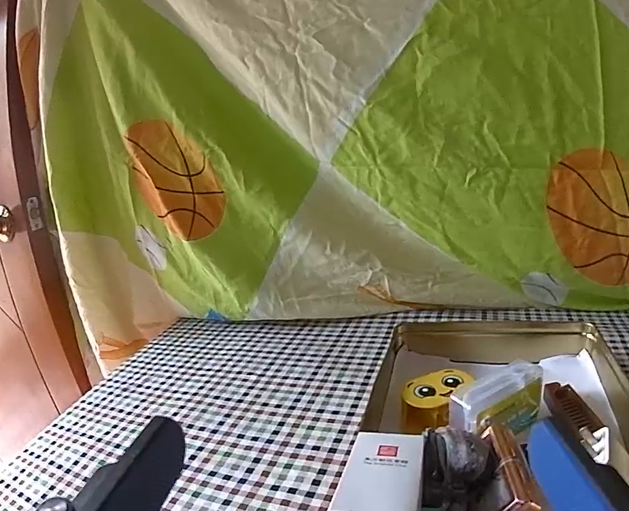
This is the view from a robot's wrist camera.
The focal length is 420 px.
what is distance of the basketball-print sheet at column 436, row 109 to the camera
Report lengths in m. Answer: 0.405 m
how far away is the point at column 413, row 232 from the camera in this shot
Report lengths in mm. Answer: 467 mm
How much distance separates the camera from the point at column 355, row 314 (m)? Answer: 0.523 m
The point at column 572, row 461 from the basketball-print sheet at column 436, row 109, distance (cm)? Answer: 39.3 cm
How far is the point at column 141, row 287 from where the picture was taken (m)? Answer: 0.599 m
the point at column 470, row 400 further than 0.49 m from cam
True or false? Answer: false
